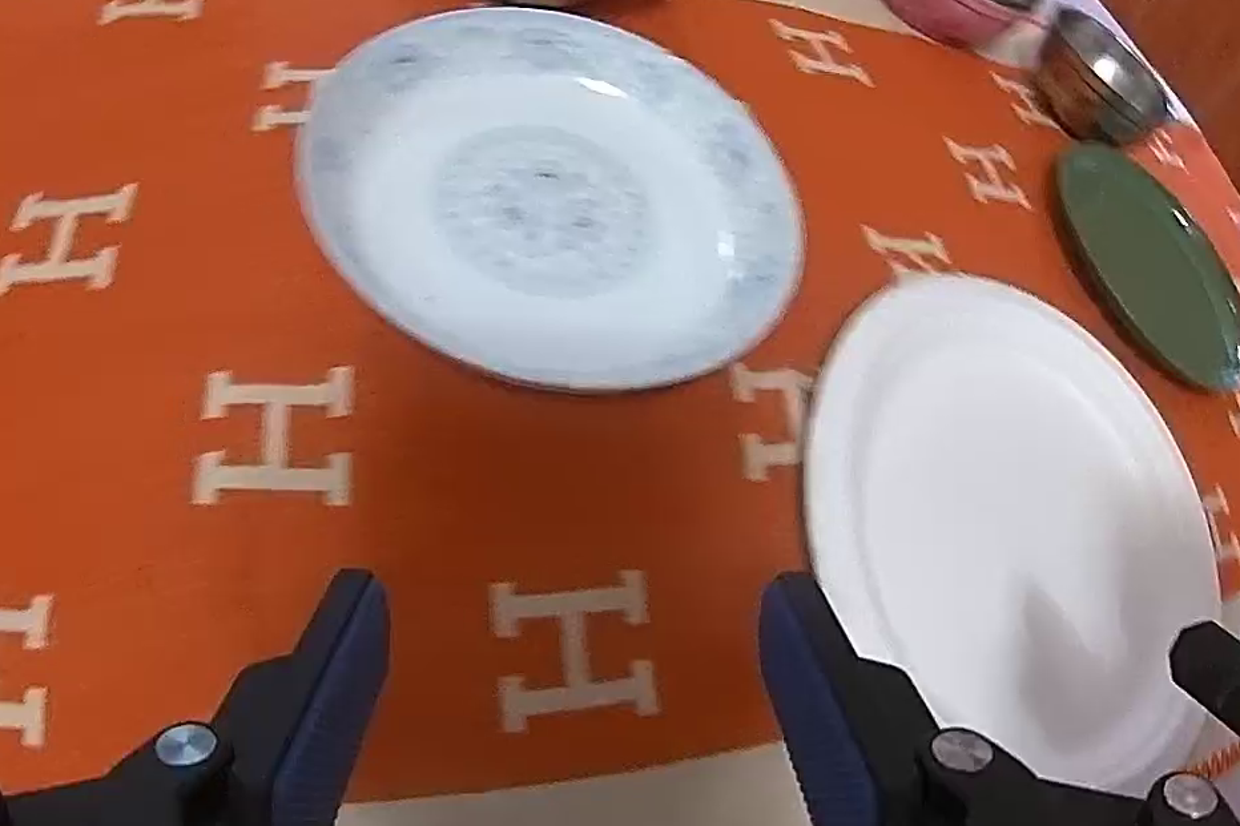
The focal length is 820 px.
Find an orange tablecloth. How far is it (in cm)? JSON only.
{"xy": [36, 413], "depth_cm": 21.7}
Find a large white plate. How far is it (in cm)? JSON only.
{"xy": [1009, 520], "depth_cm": 28.3}
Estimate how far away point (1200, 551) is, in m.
0.29
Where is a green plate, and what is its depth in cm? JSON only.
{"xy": [1156, 268], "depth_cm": 39.9}
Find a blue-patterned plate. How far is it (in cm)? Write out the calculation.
Position in the image: (551, 200)
Endpoints: (307, 112), (796, 290)
Apparent size = √((796 − 307)² + (290 − 112)²) = 520 px
True size ≈ 18.0 cm
Depth = focal length × true size / apparent size = 820 × 18.0 / 520 = 28.4 cm
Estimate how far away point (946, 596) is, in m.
0.26
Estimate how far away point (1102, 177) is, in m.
0.42
